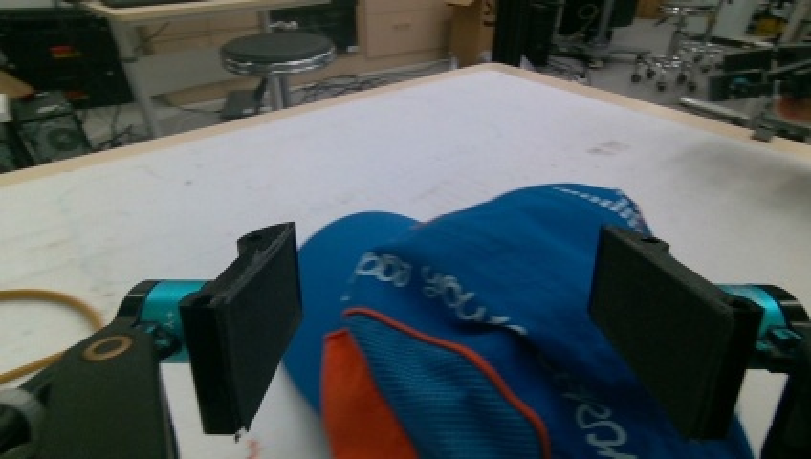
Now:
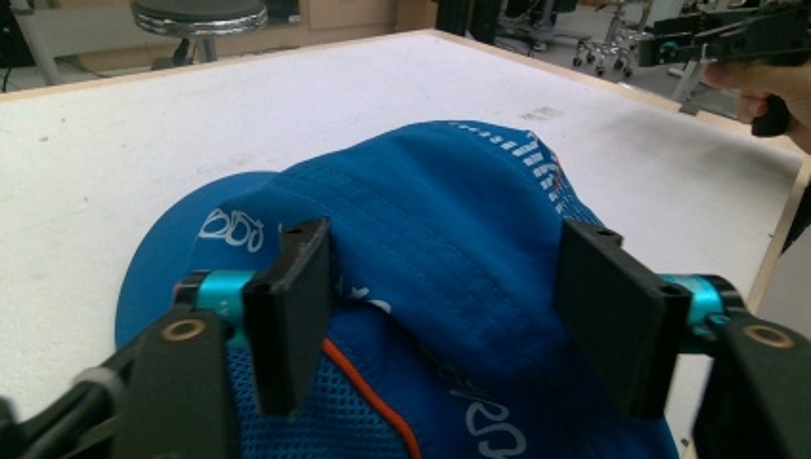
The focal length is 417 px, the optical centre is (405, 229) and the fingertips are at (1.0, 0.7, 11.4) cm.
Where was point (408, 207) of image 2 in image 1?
[533, 258]
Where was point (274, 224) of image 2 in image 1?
[421, 266]
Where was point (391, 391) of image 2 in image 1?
[524, 392]
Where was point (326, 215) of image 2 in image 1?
[469, 263]
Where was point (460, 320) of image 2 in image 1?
[576, 342]
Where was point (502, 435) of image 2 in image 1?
[605, 429]
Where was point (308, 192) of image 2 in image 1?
[453, 245]
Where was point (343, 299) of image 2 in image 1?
[480, 324]
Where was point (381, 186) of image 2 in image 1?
[511, 243]
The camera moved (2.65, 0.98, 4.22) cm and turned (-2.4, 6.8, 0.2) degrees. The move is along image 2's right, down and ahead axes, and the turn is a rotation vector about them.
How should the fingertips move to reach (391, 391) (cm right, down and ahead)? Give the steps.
Match in image 1: (524, 392)
Lens distortion: small
With the camera's turn undone = (524, 392) rotated by (2.4, -6.8, -0.2) degrees = (471, 368)
Disparity in x = 471 - 391 = 80 px
Pixels from centre = 471 - 405 = 66 px
Depth = (focal length * move right - pixels from centre * move ahead) / disparity = (417 * 2.65 - 66 * 4.22) / 80 = (1105.05 - 278.52) / 80 = 826.53 / 80 = 10.3 cm
Right of the camera = (x - centre x) * depth / focal length = (391 - 405) * 10.3 / 417 = -0.3 cm
Down from the camera = (y - centre y) * depth / focal length = (391 - 229) * 10.3 / 417 = 4.0 cm
From the fingertips = (right, down, depth) - fingertips = (-0.3, 4.0, 10.3) - (1.0, 0.7, 11.4) = (-1.3, 3.3, -1.1) cm
Between the fingers? no
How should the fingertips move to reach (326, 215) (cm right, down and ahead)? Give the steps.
Match in image 1: (469, 263)
Lens distortion: small
With the camera's turn undone = (469, 263) rotated by (2.4, -6.8, -0.2) degrees = (419, 245)
Disparity in x = 419 - 326 = 93 px
Pixels from centre = 419 - 405 = 14 px
Depth = (focal length * move right - pixels from centre * move ahead) / disparity = (417 * 2.65 - 14 * 4.22) / 93 = (1105.05 - 59.08) / 93 = 1045.97 / 93 = 11.2 cm
Right of the camera = (x - centre x) * depth / focal length = (326 - 405) * 11.2 / 417 = -2.1 cm
Down from the camera = (y - centre y) * depth / focal length = (215 - 229) * 11.2 / 417 = -0.4 cm
From the fingertips = (right, down, depth) - fingertips = (-2.1, -0.4, 11.2) - (1.0, 0.7, 11.4) = (-3.1, -1.1, -0.2) cm
Between the fingers? maybe
